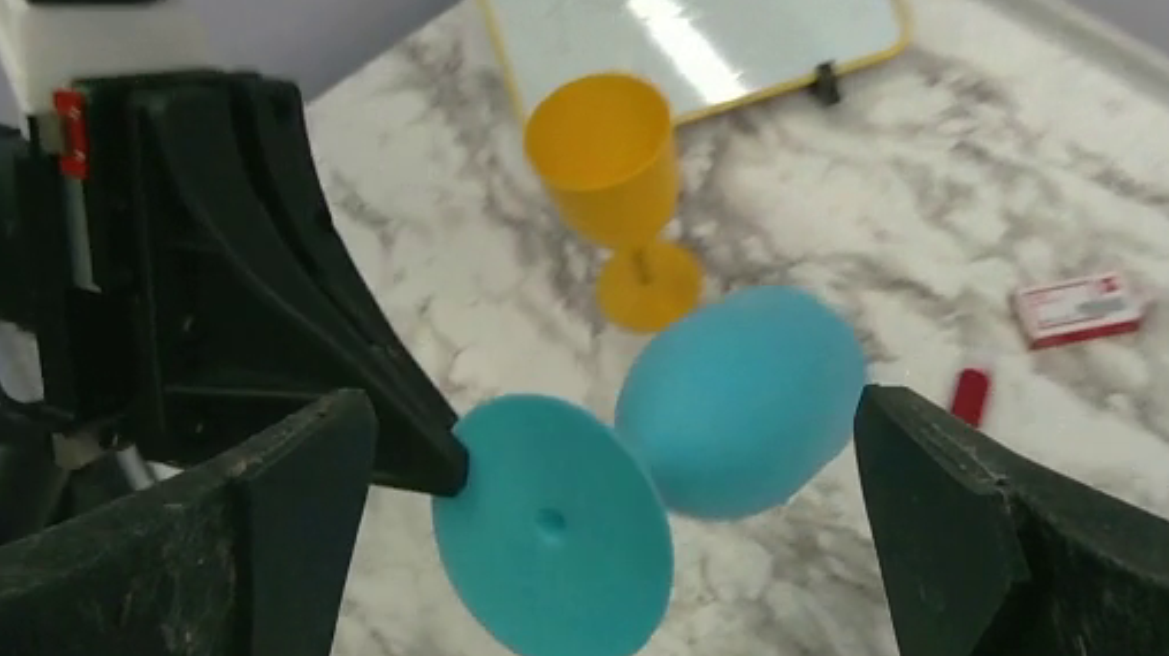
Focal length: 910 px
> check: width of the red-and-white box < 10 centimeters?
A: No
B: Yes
B: Yes
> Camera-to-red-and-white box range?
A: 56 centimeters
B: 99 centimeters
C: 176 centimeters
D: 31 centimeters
A: 56 centimeters
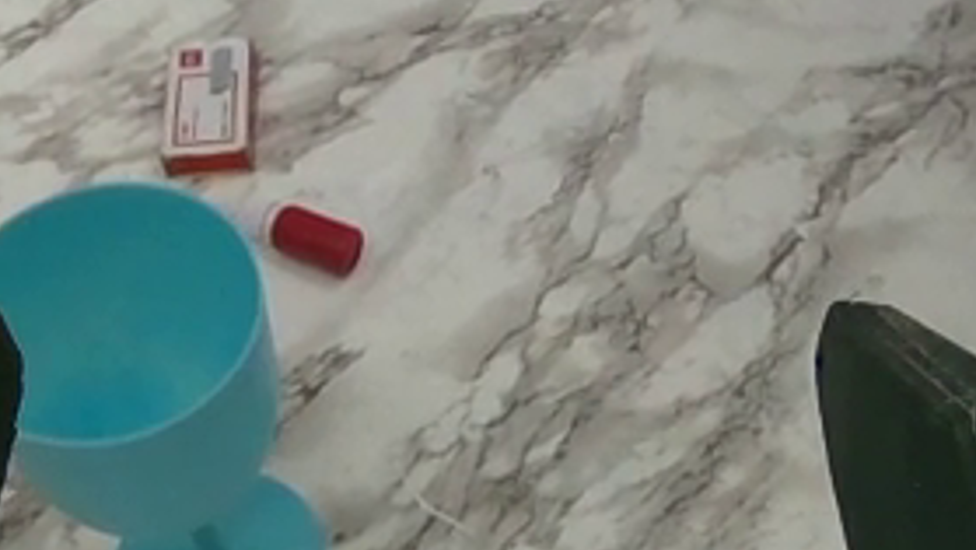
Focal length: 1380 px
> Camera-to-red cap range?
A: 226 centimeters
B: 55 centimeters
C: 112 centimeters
B: 55 centimeters
